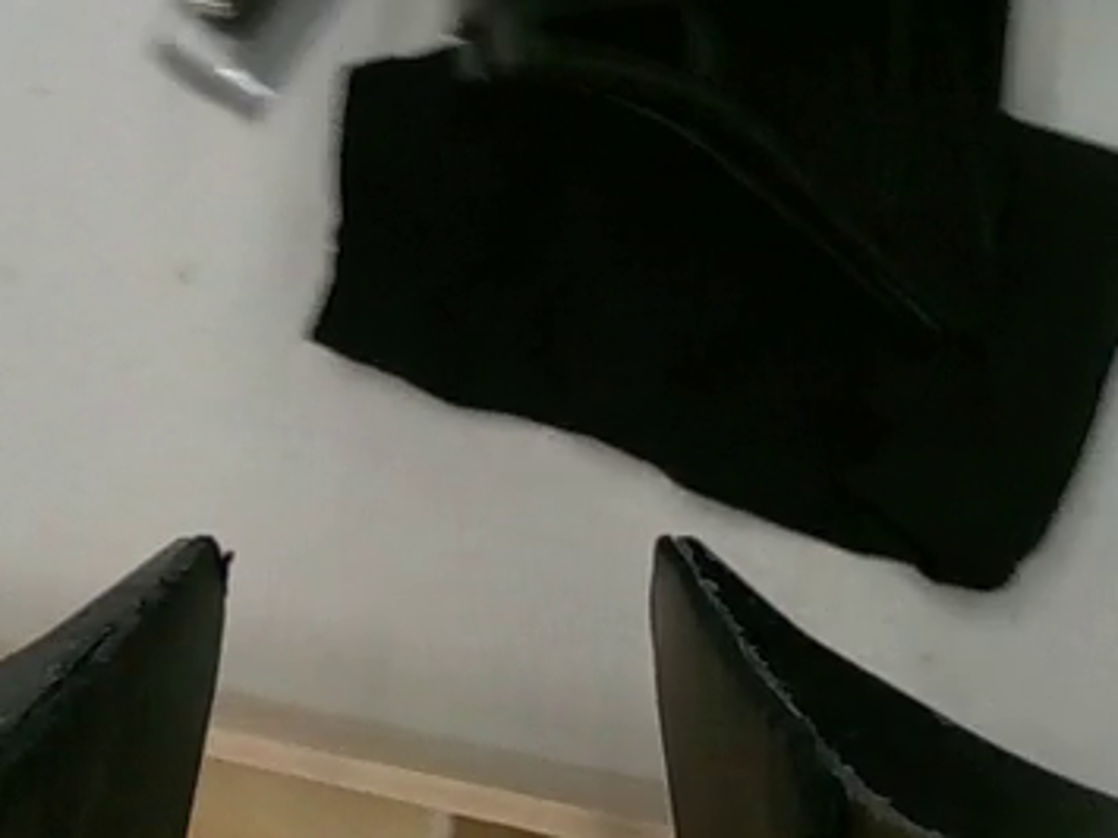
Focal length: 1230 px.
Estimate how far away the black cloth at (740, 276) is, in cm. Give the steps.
Actual size ≈ 19.9 cm
Edges: (341, 150), (1100, 390)
Apparent size = √((1100 − 341)² + (390 − 150)²) = 796 px
Depth = focal length × actual size / apparent size = 1230 × 19.9 / 796 = 30.8 cm
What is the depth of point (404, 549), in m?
0.319
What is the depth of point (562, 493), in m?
0.308
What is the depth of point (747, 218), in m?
0.297
